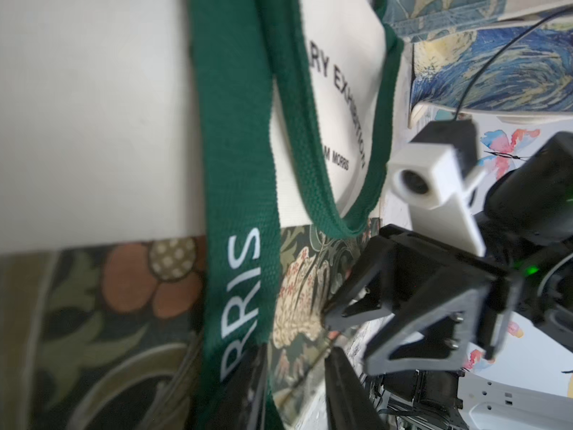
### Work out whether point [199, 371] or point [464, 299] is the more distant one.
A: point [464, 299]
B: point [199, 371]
A

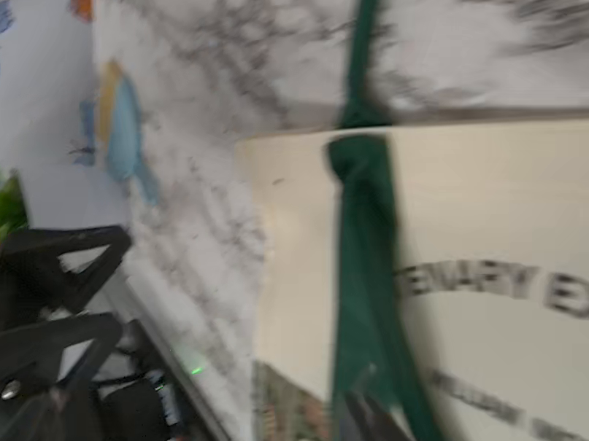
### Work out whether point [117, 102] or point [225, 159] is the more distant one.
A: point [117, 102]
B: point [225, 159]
A

